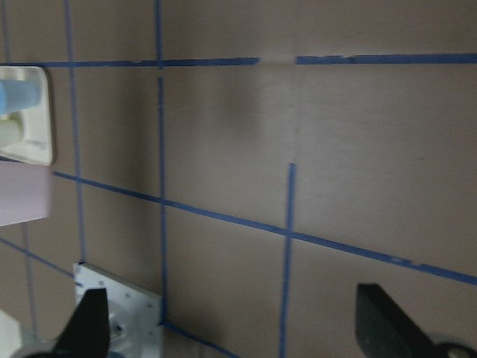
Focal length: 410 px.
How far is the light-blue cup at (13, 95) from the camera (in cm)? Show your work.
Actual size ≈ 6.4 cm
Opposite edges: (13, 80), (13, 111)
Size in the image = 111 - 80 = 31 px
Distance = focal length * actual size / size in the image = 410 * 6.4 / 31 = 84.6 cm
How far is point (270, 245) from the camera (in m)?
0.596
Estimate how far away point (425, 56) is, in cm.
43.2
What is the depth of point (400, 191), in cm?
47.3
